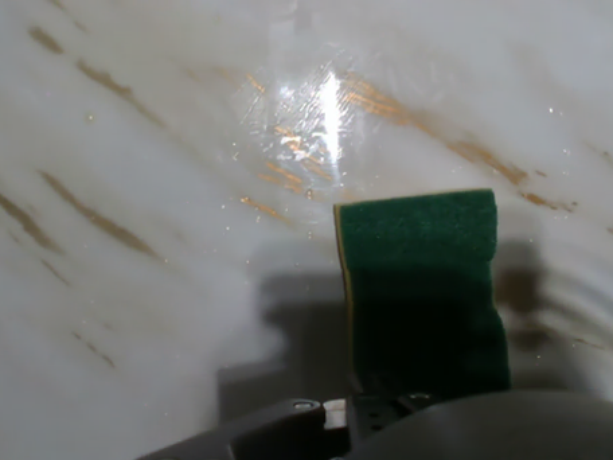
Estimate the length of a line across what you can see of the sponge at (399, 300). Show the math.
Real span ≈ 6.3 cm
Edges: (348, 306), (493, 291)
Span in the image = √((493 − 348)² + (306 − 291)²) = 146 px
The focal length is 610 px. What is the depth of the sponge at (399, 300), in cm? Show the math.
Distance = focal length × real span ÷ span in the image = 610 × 6.3 ÷ 146 = 26.3 cm
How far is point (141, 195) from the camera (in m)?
0.313
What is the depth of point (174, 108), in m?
0.309
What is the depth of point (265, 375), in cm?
31.7
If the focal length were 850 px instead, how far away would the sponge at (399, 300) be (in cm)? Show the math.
Distance = focal length × real span ÷ span in the image = 850 × 6.3 ÷ 146 = 36.7 cm
